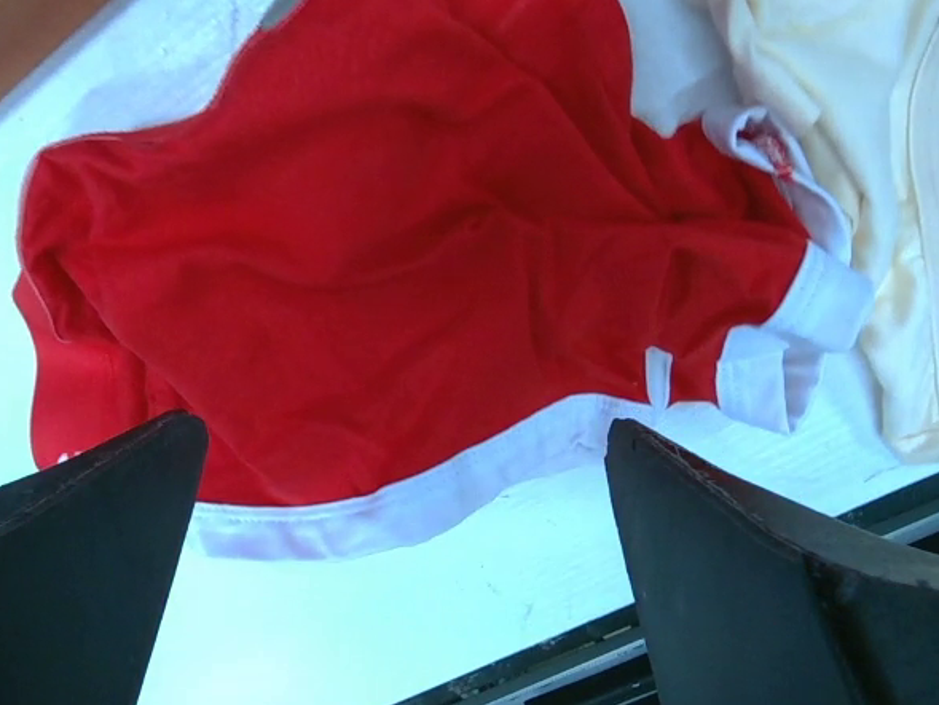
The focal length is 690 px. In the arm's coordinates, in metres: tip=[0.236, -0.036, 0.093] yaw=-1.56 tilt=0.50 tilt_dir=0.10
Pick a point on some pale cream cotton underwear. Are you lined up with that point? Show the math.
Pale cream cotton underwear: at (904, 58)
Going straight down, the gripper lands at: (420, 331)
Gap right in the picture ~ 0.133 m
Gap up in the picture ~ 0.077 m
Picture right, in the arm's axes = (cos(yaw), sin(yaw)) = (cos(-1.56), sin(-1.56)) = (0.011, -1.000)
Picture up, in the arm's axes = (-sin(yaw), cos(yaw)) = (1.000, 0.011)
Move = gap right * picture right + gap up * picture up = 0.133 * (0.011, -1.000) + 0.077 * (1.000, 0.011) = (0.078, -0.132) m
Goal = tip + move = (0.236, -0.036) + (0.078, -0.132) = (0.314, -0.168) m
Length of the move = sqrt(0.078**2 + (-0.132)**2) = 0.153 m
Lined up (within 0.02 m)? 0.153 >= 0.02, so no
